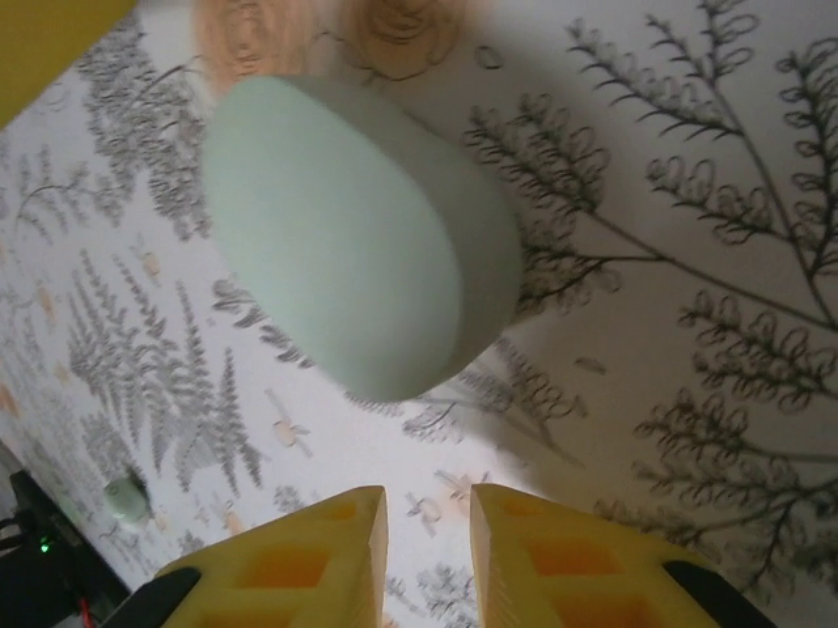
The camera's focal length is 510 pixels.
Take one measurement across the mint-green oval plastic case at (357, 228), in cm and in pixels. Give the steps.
Physical size ≈ 5.7 cm
Edge pixels: (221, 102), (485, 347)
Apparent size = √((485 - 221)² + (347 - 102)²) = 360 px
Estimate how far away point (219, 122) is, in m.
0.08
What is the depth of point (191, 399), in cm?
18.0
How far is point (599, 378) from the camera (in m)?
0.08
